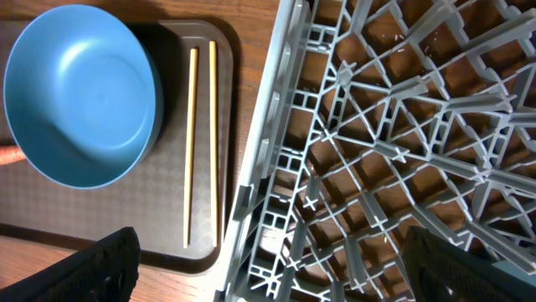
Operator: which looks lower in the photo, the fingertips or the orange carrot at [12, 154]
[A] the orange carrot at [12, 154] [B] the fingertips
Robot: [B] the fingertips
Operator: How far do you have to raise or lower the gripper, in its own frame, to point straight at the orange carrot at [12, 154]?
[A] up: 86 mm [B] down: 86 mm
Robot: [B] down: 86 mm
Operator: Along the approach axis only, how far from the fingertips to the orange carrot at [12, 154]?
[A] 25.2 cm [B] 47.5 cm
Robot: [A] 25.2 cm
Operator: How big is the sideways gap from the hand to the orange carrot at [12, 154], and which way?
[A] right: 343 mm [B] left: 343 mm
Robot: [B] left: 343 mm
